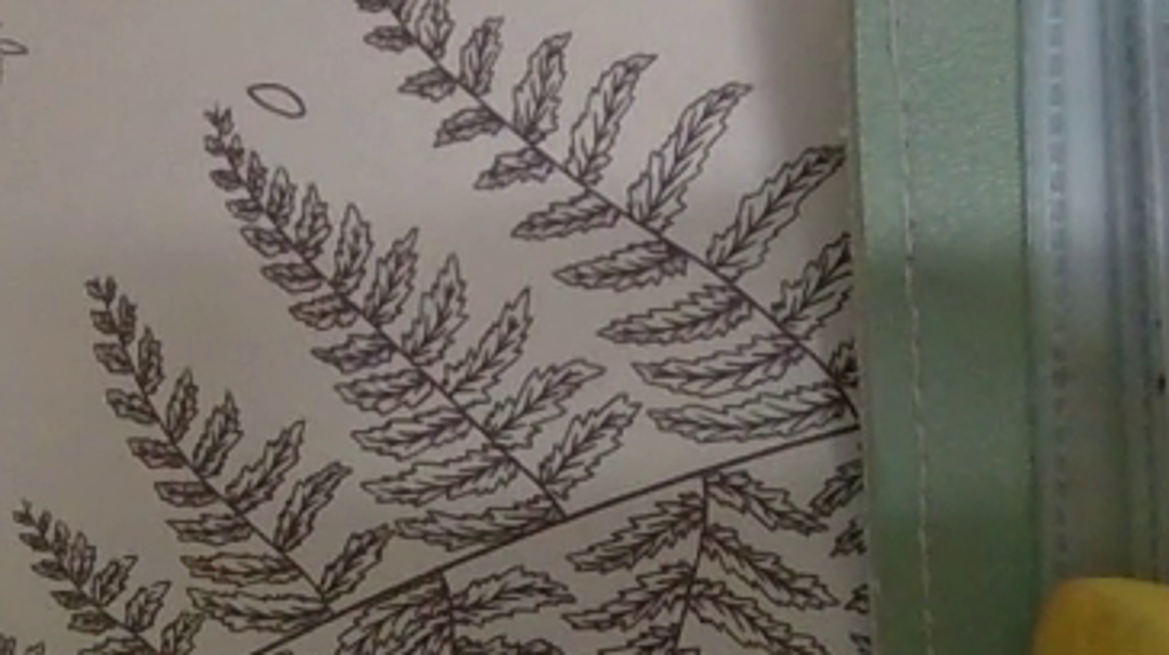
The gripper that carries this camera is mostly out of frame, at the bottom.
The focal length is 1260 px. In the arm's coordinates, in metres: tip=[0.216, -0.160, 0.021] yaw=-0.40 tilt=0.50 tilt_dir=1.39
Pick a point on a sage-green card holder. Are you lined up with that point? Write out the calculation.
Sage-green card holder: at (1138, 81)
Going straight down, the gripper lands at: (441, 603)
Offset right in the image ≈ 0.050 m
Offset up in the image ≈ 0.041 m
Image right, in the arm's axes = (cos(yaw), sin(yaw)) = (cos(-0.40), sin(-0.40)) = (0.921, -0.389)
Image up, in the arm's axes = (-sin(yaw), cos(yaw)) = (0.389, 0.921)
Move = offset right × image right + offset up × image up = 0.050 × (0.921, -0.389) + 0.041 × (0.389, 0.921) = (0.062, 0.018) m
Target = tip + move = (0.216, -0.160) + (0.062, 0.018) = (0.278, -0.142) m
Distance to move = √(0.062² + 0.018²) = 0.065 m
Lined up (within 0.02 m)? 0.065 ≥ 0.02, so no
